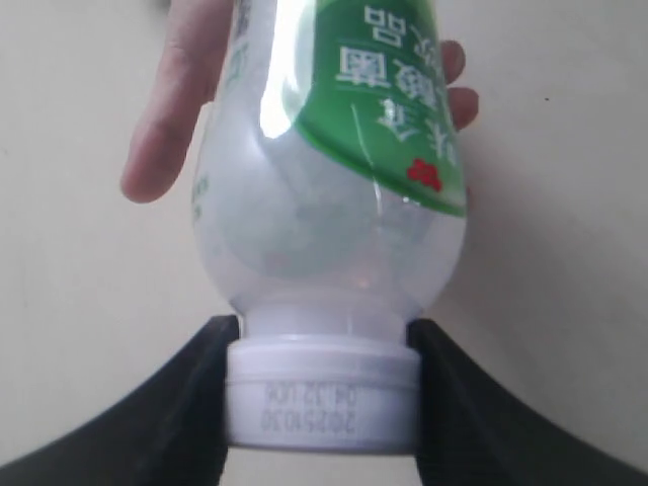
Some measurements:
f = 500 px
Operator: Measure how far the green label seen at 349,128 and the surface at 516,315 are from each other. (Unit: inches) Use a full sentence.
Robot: The distance from the green label seen at 349,128 to the surface at 516,315 is 5.9 in.
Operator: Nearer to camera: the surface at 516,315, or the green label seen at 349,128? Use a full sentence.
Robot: Of the two, the surface at 516,315 and the green label seen at 349,128, the one nearest the camera is the green label seen at 349,128.
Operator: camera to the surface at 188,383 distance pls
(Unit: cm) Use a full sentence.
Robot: From the lens, the surface at 188,383 is about 8.5 cm away.
